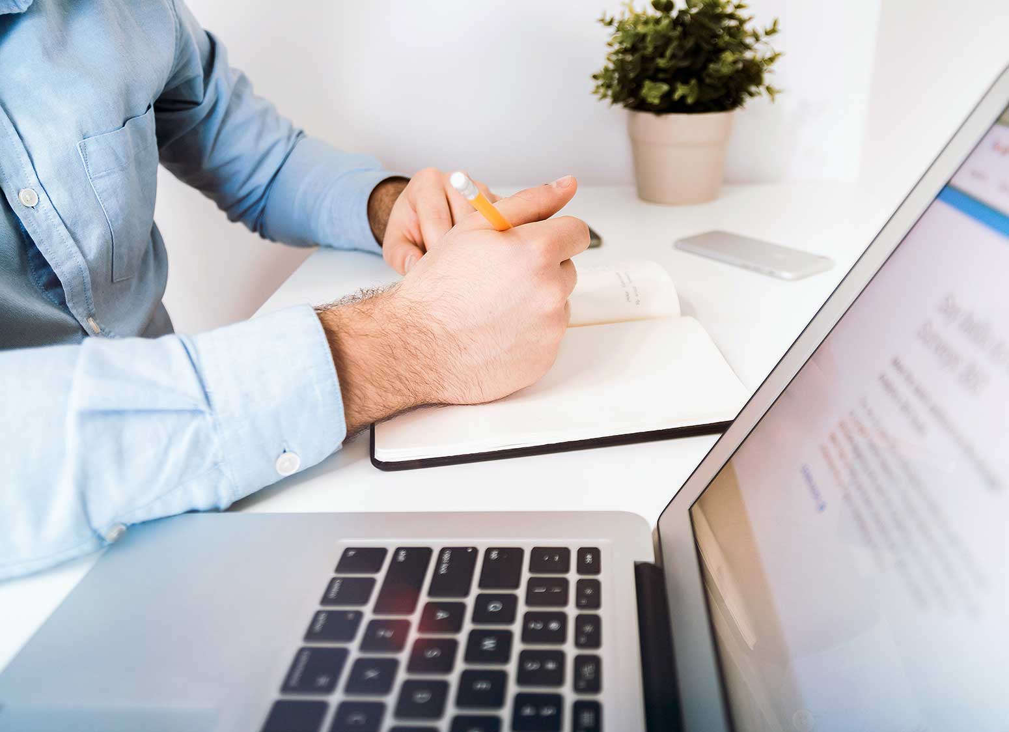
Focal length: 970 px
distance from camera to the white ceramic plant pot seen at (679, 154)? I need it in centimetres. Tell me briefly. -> The camera is separated from the white ceramic plant pot seen at (679, 154) by 88.7 centimetres.
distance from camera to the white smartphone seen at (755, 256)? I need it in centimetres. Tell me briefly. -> The camera is separated from the white smartphone seen at (755, 256) by 73.9 centimetres.
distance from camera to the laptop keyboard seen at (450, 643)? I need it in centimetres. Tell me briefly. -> The camera is separated from the laptop keyboard seen at (450, 643) by 36.3 centimetres.
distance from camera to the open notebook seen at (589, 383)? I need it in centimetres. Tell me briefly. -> The camera is separated from the open notebook seen at (589, 383) by 53.4 centimetres.
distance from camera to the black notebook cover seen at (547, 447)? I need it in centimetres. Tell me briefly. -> The camera is separated from the black notebook cover seen at (547, 447) by 48.9 centimetres.
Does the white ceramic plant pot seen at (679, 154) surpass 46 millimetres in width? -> Yes.
